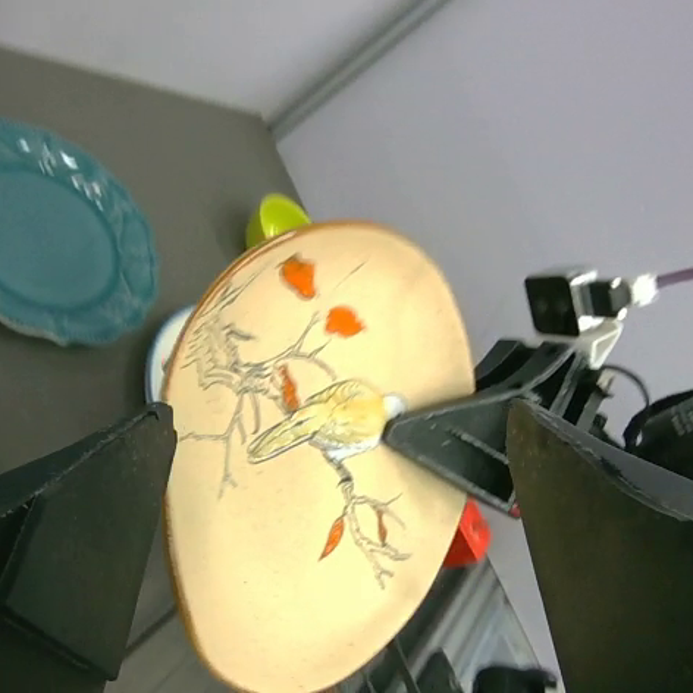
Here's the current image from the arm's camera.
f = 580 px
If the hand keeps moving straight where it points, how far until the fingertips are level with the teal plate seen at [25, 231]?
29 centimeters

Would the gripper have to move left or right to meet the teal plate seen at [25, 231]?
left

